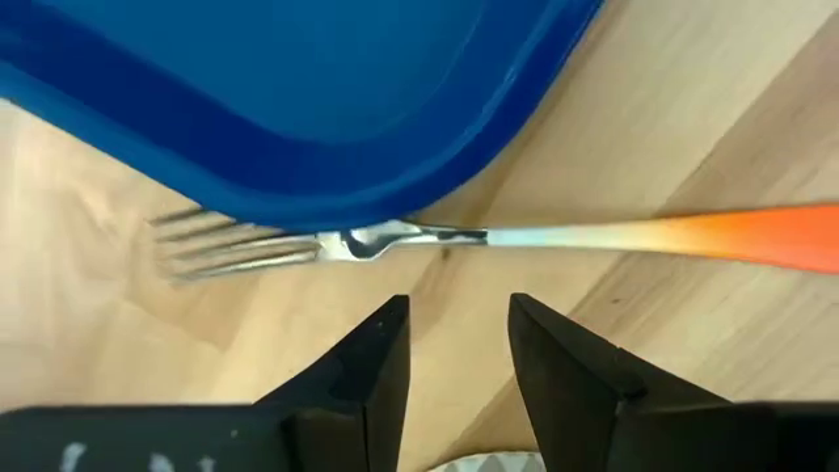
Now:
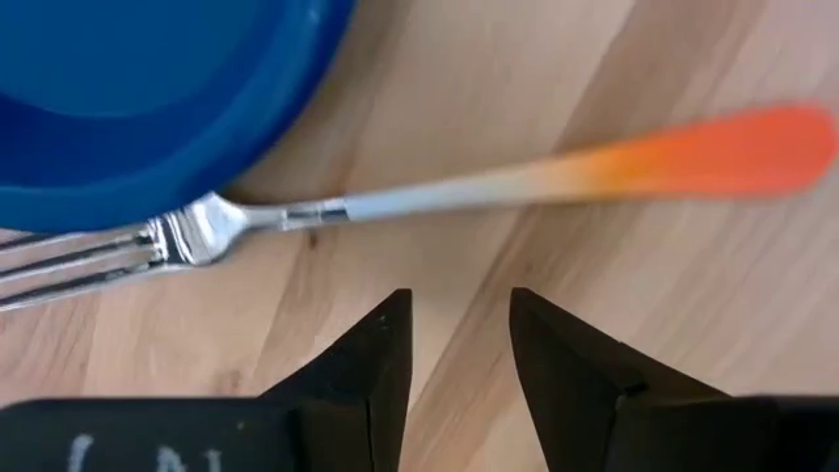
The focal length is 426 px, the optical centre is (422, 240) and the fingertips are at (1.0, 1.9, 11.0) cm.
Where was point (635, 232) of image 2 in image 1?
[710, 286]
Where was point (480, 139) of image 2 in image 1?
[596, 198]
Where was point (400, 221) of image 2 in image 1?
[525, 250]
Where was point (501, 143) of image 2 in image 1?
[612, 203]
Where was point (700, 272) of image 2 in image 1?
[761, 325]
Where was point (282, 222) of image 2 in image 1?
[427, 238]
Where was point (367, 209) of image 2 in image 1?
[503, 237]
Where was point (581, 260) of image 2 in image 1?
[660, 301]
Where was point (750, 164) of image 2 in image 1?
[823, 245]
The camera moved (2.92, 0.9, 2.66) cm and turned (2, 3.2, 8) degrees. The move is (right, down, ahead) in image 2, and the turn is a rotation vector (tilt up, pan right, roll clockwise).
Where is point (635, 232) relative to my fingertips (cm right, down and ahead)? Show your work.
In image 1: (710, 286)
Lens distortion: small
Corrected for the turn = (710, 286) rotated by (-2, -3.2, -8) degrees = (682, 261)
Parallax in x = 682 − 635 = 47 px
Pixels from centre = 682 − 422 = 260 px
Depth = (focal length × move right − pixels from centre × move ahead) / parallax = (426 × 2.92 − 260 × 2.66) / 47 = (1243.92 − 691.6) / 47 = 552.32 / 47 = 11.8 cm
Right of the camera = (x − centre x) × depth / focal length = (635 − 422) × 11.8 / 426 = 5.9 cm
Down from the camera = (y − centre y) × depth / focal length = (232 − 240) × 11.8 / 426 = -0.2 cm
Offset = (right, down, depth) − fingertips = (5.9, -0.2, 11.8) − (1.0, 1.9, 11.0) = (4.9, -2.1, 0.8) cm
Would the fingertips close on that exact spot? maybe
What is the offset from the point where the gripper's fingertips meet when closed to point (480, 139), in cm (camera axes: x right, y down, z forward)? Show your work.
In image 1: (596, 198)
Lens distortion: small
Corrected for the turn = (596, 198) rotated by (-2, -3.2, -8) degrees = (562, 192)
Parallax in x = 562 − 480 = 82 px
Pixels from centre = 562 − 422 = 140 px
Depth = (focal length × move right − pixels from centre × move ahead) / parallax = (426 × 2.92 − 140 × 2.66) / 82 = (1243.92 − 372.4) / 82 = 871.52 / 82 = 10.6 cm
Right of the camera = (x − centre x) × depth / focal length = (480 − 422) × 10.6 / 426 = 1.4 cm
Down from the camera = (y − centre y) × depth / focal length = (139 − 240) × 10.6 / 426 = -2.5 cm
Offset = (right, down, depth) − fingertips = (1.4, -2.5, 10.6) − (1.0, 1.9, 11.0) = (0.4, -4.4, -0.4) cm
Would the fingertips close on that exact spot? no
